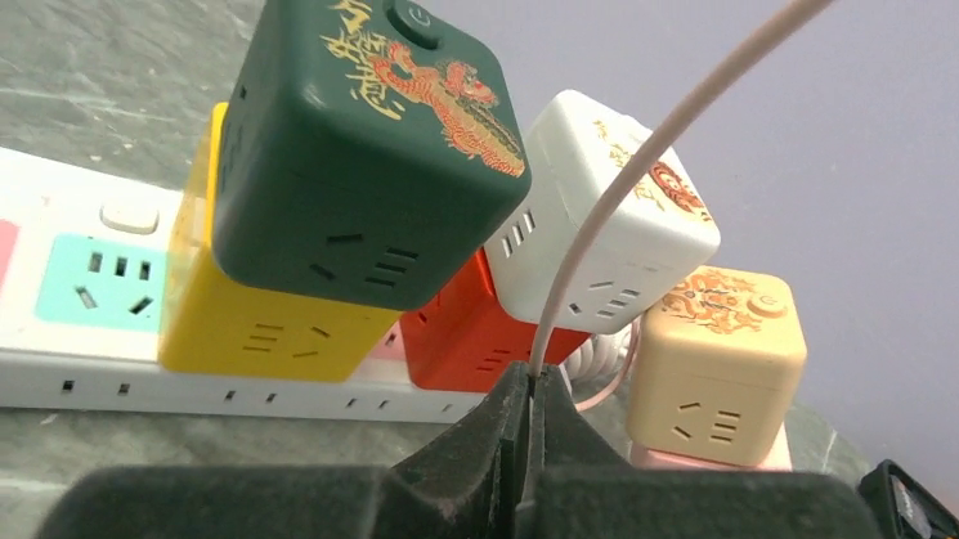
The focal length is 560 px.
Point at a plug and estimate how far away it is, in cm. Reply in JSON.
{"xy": [717, 367], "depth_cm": 19.2}
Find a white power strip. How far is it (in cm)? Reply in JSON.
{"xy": [74, 367], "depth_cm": 15.6}
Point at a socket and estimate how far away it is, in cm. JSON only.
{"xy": [103, 279], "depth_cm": 17.1}
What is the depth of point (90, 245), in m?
0.174
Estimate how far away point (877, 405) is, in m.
0.505
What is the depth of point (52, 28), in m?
0.254
